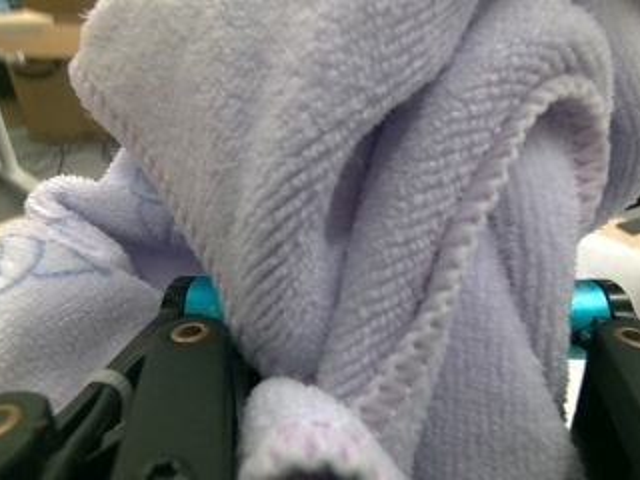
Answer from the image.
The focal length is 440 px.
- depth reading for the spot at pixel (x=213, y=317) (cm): 8.3
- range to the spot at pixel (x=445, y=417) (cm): 6.4
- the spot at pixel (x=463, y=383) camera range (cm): 6.4
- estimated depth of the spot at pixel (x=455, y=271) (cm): 6.2
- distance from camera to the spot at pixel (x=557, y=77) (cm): 6.2
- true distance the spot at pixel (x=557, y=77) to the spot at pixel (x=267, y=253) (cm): 5.0
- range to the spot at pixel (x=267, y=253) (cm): 6.5
